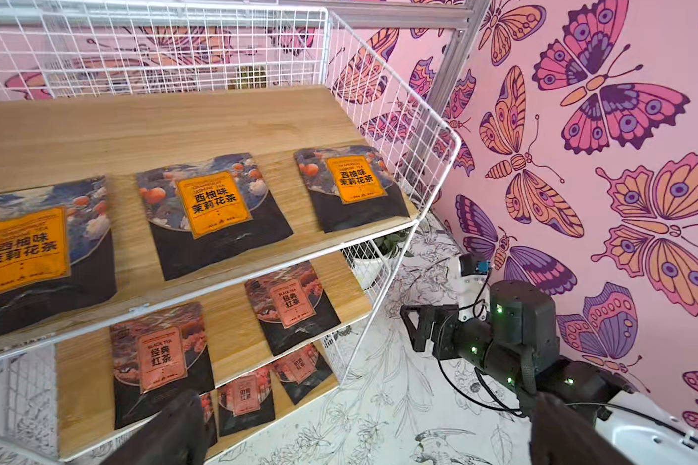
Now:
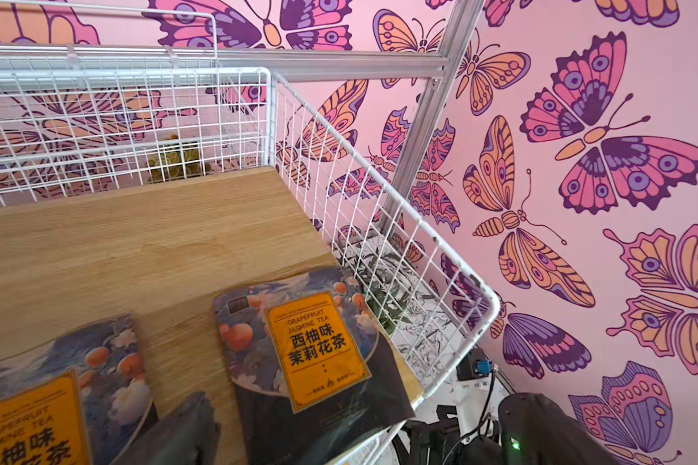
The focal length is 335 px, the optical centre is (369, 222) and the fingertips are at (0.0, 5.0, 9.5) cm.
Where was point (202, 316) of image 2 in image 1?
[288, 159]
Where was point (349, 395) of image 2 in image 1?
[374, 201]
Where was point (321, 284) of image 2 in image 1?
[358, 151]
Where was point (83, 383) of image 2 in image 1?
[234, 175]
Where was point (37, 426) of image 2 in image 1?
[218, 187]
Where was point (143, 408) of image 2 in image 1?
[264, 191]
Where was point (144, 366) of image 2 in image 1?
[261, 175]
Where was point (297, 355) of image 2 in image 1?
[344, 181]
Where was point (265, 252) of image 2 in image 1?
[323, 133]
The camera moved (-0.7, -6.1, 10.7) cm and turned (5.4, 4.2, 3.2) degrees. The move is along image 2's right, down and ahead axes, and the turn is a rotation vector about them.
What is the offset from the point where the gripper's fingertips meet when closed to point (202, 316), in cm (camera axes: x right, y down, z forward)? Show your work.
In image 1: (288, 159)
Lens distortion: small, but non-square pixels can throw off triangulation
Estimated depth ≈ 16.1 cm
Right of the camera ≈ -8.0 cm
Down from the camera ≈ 4.2 cm
From the fingertips = (right, down, depth) − fingertips = (-8.0, 4.2, 16.1) − (0.0, 5.0, 9.5) = (-8.0, -0.8, 6.6) cm
Would the fingertips close on that exact spot? no
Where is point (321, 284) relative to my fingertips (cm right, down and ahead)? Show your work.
In image 1: (358, 151)
Lens distortion: small, but non-square pixels can throw off triangulation
Estimated depth ≈ 18.7 cm
Right of the camera ≈ -2.7 cm
Down from the camera ≈ 3.2 cm
From the fingertips = (right, down, depth) − fingertips = (-2.7, 3.2, 18.7) − (0.0, 5.0, 9.5) = (-2.7, -1.8, 9.2) cm
Would the fingertips close on that exact spot? no
